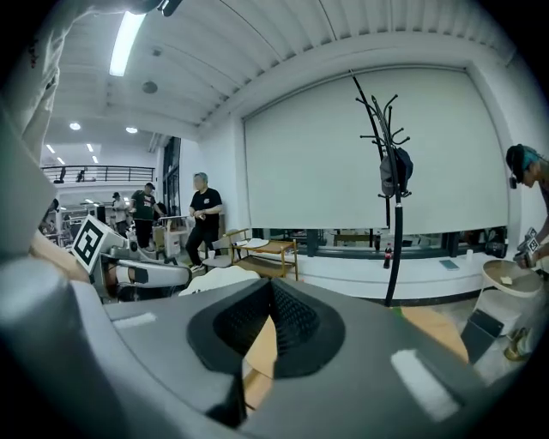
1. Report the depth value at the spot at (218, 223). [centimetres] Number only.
188
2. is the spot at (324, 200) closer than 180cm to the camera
yes
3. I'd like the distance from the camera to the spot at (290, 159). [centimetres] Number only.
154
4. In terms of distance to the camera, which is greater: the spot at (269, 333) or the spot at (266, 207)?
spot at (266, 207)
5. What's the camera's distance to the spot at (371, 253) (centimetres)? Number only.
122
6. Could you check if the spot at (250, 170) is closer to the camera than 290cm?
yes
